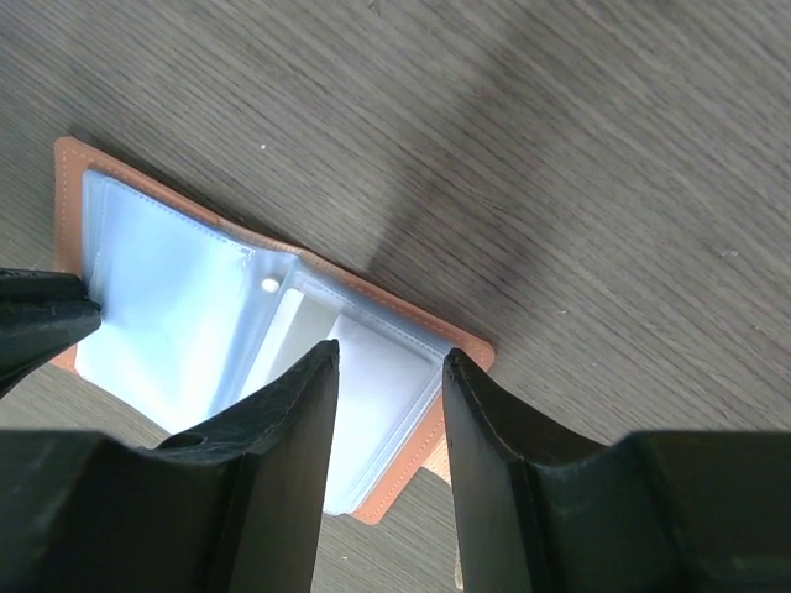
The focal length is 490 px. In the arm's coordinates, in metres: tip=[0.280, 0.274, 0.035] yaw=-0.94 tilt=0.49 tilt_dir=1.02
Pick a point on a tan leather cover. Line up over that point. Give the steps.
Tan leather cover: pixel (76, 157)
Spot straight below the gripper: (398, 331)
Gap right in the picture ≈ -0.109 m
Gap up in the picture ≈ 0.052 m
Picture right, in the arm's axes = (cos(yaw), sin(yaw)) = (cos(-0.94), sin(-0.94)) = (0.590, -0.808)
Picture up, in the arm's axes = (-sin(yaw), cos(yaw)) = (0.808, 0.590)
Move = gap right × picture right + gap up × picture up = -0.109 × (0.590, -0.808) + 0.052 × (0.808, 0.590) = (-0.022, 0.119) m
New position = tip + move = (0.280, 0.274) + (-0.022, 0.119) = (0.258, 0.393) m
Distance to move = √((-0.022)² + 0.119²) = 0.121 m
Lined up before the move (within 0.02 m)? 0.121 ≥ 0.02, so no
